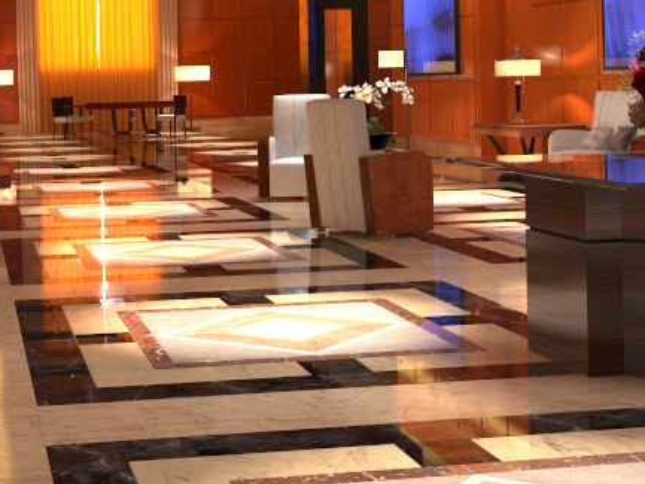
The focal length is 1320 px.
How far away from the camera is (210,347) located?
5.51 meters

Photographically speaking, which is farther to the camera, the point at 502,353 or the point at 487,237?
the point at 487,237

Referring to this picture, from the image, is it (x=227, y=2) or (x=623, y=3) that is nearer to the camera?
(x=623, y=3)

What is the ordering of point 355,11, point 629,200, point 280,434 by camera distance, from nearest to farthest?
point 280,434
point 629,200
point 355,11

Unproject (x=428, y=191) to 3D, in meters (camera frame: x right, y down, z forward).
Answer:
(0.72, -0.36, 9.25)

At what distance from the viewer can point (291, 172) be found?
12.0 m

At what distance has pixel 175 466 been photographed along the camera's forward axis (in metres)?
3.83

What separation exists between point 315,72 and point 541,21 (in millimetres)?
6760

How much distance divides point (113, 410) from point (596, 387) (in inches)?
66.3

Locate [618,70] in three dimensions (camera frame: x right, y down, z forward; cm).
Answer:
(280, -164, 1285)

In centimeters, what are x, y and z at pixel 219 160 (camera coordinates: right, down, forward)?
(-145, -116, 1870)

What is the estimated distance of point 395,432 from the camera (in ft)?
13.8

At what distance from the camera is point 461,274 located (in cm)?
751

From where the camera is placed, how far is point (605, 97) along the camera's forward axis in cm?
1259

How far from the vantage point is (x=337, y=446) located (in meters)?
4.06

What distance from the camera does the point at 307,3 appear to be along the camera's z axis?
20.5 m

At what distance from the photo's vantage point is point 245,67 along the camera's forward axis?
3210cm

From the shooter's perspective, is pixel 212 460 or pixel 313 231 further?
pixel 313 231

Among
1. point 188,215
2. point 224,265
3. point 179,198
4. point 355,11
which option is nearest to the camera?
point 224,265

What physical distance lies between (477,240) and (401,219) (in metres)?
0.52

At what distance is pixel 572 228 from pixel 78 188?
31.6 ft

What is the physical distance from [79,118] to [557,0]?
14403 mm

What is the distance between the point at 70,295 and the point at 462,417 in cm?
303
